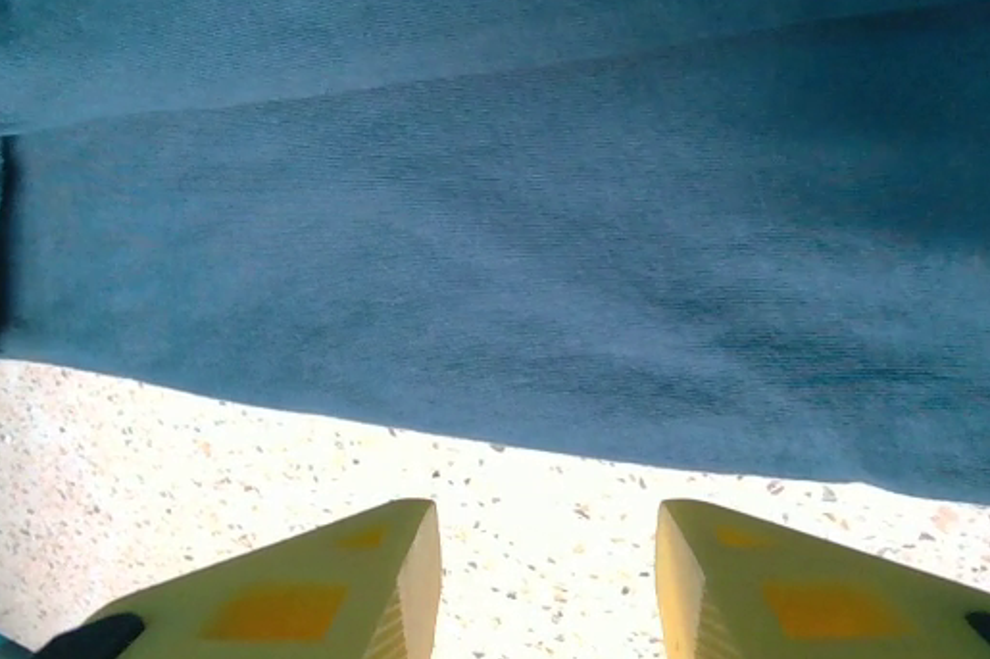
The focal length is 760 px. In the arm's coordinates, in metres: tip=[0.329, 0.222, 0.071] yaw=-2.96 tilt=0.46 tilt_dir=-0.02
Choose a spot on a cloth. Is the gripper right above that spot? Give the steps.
Cloth: pixel (693, 127)
Going straight down, the gripper lands at: (679, 335)
Offset right in the image ≈ 0.000 m
Offset up in the image ≈ 0.041 m
Image right, in the arm's axes = (cos(yaw), sin(yaw)) = (cos(-2.96), sin(-2.96)) = (-0.984, -0.181)
Image up, in the arm's axes = (-sin(yaw), cos(yaw)) = (0.181, -0.984)
Move = offset right × image right + offset up × image up = 0.000 × (-0.984, -0.181) + 0.041 × (0.181, -0.984) = (0.007, -0.040) m
Target = tip + move = (0.329, 0.222) + (0.007, -0.040) = (0.336, 0.182) m
Distance to move = √(0.007² + (-0.040)²) = 0.041 m
Lined up (within 0.02 m)? 0.041 ≥ 0.02, so no
